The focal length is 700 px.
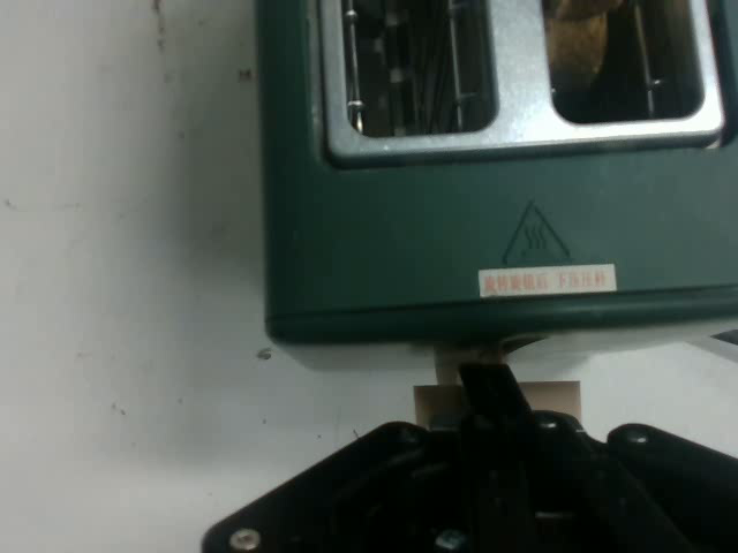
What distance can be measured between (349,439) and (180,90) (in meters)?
0.182

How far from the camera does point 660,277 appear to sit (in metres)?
0.159

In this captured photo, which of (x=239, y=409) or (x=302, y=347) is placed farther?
(x=239, y=409)

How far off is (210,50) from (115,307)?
0.428 feet

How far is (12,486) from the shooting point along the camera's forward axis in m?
0.303

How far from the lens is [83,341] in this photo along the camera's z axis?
0.314 meters

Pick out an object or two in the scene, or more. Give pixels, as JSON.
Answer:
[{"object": "pale beige lever knob", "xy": [556, 396]}]

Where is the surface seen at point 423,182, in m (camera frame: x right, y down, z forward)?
(0.013, -0.022, 0.162)

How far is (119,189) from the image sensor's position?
0.326 m

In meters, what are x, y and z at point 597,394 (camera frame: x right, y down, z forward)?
(0.102, 0.053, 0.313)

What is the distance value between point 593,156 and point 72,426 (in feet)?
0.822

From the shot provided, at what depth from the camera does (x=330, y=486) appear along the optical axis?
0.392ft

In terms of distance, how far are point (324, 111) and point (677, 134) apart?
8.3cm

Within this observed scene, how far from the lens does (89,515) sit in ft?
0.990

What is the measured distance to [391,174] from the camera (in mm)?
162

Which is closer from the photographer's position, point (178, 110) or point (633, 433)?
point (633, 433)

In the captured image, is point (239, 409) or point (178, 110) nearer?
point (239, 409)

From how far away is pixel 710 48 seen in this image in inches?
6.58
